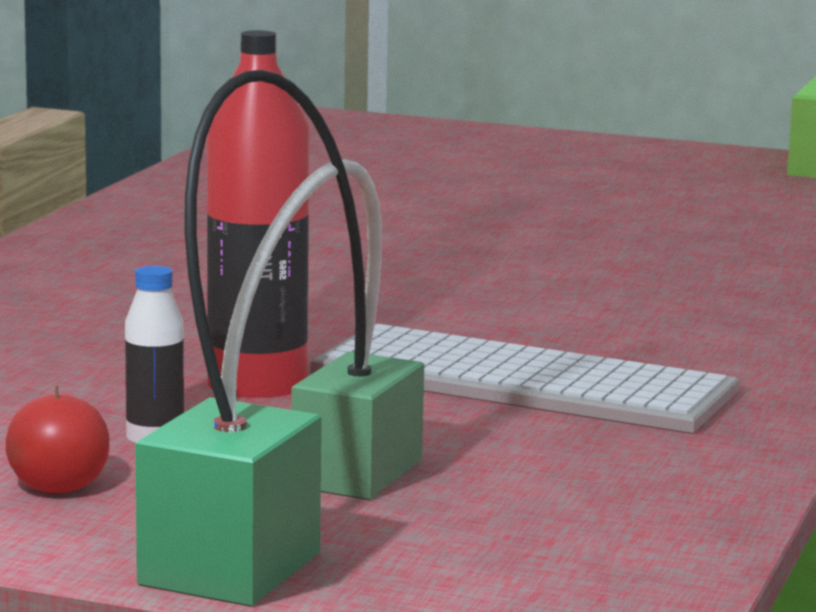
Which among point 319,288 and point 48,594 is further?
point 319,288

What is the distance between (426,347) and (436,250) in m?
0.410

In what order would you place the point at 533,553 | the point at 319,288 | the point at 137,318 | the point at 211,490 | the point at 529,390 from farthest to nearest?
the point at 319,288, the point at 529,390, the point at 137,318, the point at 533,553, the point at 211,490

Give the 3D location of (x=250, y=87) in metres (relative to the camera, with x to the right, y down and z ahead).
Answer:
(-0.133, -0.184, 2.080)

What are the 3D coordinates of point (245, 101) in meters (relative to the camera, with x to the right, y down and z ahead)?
(-0.137, -0.172, 2.078)

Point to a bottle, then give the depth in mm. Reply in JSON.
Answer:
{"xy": [153, 355], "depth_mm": 1992}

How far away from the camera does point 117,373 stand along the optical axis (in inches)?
86.43

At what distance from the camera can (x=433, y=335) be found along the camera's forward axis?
89.26 inches

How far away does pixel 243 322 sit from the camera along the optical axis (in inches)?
69.04

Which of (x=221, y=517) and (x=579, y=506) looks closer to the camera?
(x=221, y=517)

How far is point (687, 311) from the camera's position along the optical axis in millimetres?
2425

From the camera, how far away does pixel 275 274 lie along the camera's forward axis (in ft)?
6.916

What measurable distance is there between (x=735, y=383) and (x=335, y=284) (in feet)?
1.627

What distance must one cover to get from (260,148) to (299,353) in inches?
7.48

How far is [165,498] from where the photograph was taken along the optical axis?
1698mm

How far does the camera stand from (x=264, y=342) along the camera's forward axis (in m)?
2.122

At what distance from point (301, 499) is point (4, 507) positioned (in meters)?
0.262

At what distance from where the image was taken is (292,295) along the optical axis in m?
2.123
